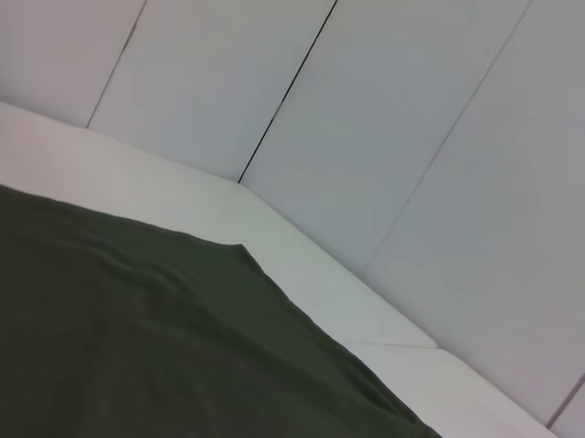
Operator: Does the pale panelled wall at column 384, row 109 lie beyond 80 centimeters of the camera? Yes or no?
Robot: yes
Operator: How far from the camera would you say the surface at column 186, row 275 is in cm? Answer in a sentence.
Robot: The depth of the surface at column 186, row 275 is 60.6 centimeters.
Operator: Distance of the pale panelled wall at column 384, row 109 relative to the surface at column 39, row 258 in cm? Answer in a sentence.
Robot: The segment joining the surface at column 39, row 258 and the pale panelled wall at column 384, row 109 has a length of 75.5 centimeters.
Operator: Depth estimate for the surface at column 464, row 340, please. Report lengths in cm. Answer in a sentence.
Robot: The surface at column 464, row 340 appears at a camera distance of 90.1 centimeters.
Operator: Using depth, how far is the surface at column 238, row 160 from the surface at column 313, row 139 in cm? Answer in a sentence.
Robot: From the surface at column 238, row 160 to the surface at column 313, row 139 it is 18.2 centimeters.
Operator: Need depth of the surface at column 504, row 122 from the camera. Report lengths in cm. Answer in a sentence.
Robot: The picture puts the surface at column 504, row 122 at a depth of 92.5 centimeters.
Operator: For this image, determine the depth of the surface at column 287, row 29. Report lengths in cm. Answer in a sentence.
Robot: From the lens, the surface at column 287, row 29 is about 113.2 centimeters away.
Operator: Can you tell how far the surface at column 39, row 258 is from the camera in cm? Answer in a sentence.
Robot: From the lens, the surface at column 39, row 258 is about 47.4 centimeters away.
